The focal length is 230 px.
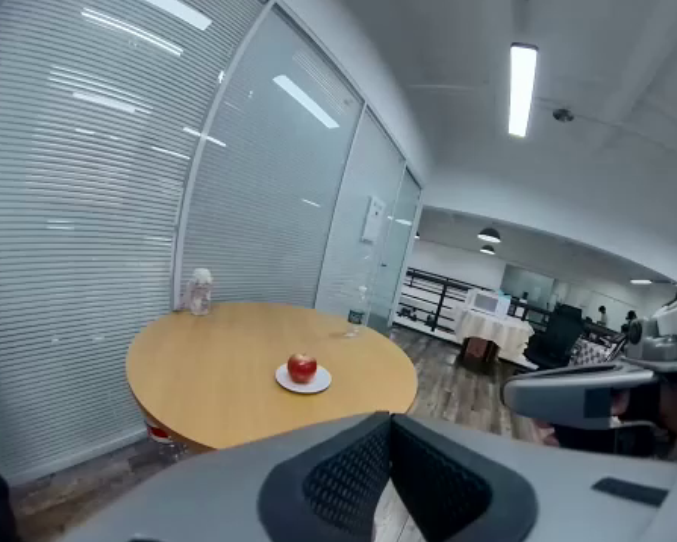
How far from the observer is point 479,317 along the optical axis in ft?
7.068

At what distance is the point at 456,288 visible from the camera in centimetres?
359.7

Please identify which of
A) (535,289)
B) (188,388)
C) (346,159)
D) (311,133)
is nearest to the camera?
(188,388)

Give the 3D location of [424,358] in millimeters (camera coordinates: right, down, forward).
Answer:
(1065, 1094, 2580)

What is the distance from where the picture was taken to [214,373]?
1.801ft

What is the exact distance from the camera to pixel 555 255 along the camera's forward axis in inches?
131.34

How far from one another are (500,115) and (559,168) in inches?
48.49

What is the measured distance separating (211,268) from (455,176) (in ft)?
11.954

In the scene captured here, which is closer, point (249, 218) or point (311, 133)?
point (249, 218)

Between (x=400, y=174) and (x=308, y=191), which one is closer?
(x=308, y=191)

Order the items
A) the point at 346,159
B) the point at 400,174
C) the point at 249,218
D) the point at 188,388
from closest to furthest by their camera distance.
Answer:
the point at 188,388 → the point at 249,218 → the point at 346,159 → the point at 400,174

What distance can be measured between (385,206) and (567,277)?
405.9 centimetres

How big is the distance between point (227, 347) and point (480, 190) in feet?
12.482

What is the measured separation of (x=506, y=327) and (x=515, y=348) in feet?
1.026

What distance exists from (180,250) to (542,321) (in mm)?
4442

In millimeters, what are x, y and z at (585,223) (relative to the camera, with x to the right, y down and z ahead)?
(3511, -885, 2170)

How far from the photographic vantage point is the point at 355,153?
1.890m

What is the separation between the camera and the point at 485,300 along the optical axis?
2.322m

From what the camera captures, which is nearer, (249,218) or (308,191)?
(249,218)

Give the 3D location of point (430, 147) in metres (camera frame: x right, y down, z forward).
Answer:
(1.354, -1.992, 3.246)

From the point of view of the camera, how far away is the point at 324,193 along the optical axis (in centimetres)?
172.8

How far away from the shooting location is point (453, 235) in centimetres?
456.2

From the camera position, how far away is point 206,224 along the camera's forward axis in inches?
42.83
